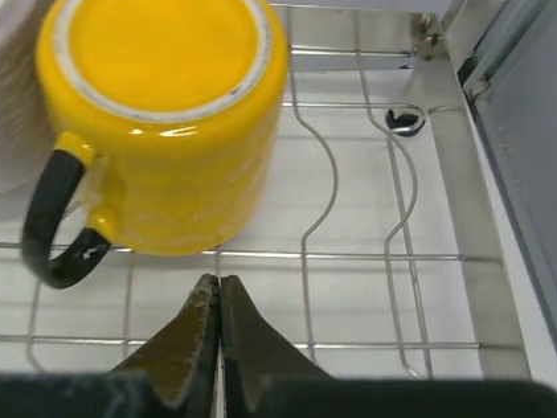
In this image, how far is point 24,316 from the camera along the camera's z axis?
0.243 m

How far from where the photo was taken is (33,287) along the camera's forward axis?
0.821 feet

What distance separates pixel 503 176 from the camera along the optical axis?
0.321 meters

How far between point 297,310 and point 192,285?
0.181ft

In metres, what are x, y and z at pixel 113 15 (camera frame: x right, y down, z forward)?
(-0.054, -0.063, 0.165)

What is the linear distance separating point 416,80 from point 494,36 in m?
0.084

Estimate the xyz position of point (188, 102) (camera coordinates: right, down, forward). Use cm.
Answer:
(-2.8, -3.2, 15.6)

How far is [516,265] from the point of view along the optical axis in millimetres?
295

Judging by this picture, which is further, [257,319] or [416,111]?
[416,111]

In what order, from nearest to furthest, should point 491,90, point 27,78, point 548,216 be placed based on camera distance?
point 27,78, point 548,216, point 491,90

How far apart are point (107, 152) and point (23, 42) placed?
2.14 inches

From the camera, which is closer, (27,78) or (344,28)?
(27,78)

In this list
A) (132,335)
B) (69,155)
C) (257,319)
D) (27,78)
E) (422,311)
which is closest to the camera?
(257,319)

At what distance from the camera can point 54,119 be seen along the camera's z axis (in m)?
0.158

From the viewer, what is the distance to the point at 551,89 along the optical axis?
0.321 metres

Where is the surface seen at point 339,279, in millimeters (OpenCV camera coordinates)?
(31, 38, 276)

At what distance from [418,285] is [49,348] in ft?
0.629

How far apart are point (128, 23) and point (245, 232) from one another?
0.462 ft

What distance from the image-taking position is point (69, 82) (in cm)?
14.9

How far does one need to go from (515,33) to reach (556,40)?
0.080 ft

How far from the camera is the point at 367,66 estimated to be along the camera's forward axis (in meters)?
0.341

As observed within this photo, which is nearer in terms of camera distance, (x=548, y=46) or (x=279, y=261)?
(x=279, y=261)

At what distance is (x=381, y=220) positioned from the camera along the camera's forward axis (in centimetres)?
29.7
